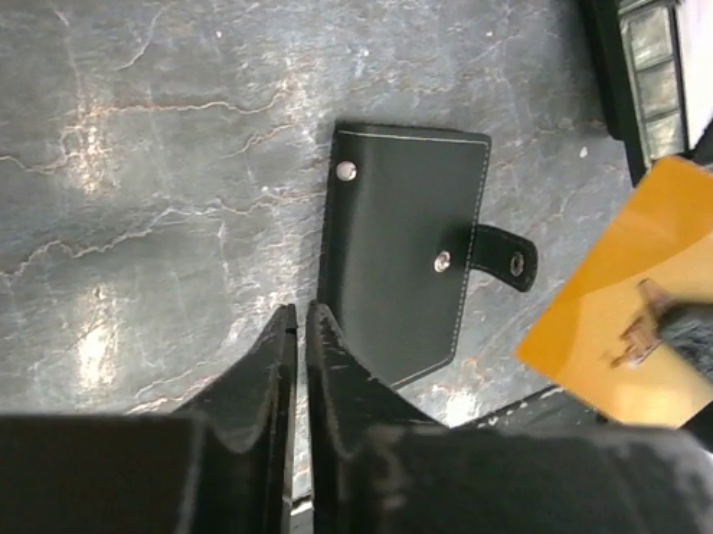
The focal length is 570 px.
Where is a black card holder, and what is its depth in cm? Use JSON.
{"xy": [404, 235], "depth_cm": 21.7}
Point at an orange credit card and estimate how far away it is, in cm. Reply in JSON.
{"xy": [682, 242], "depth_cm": 15.5}
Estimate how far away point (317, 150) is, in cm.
19.6
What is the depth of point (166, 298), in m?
0.175
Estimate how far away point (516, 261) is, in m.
0.231
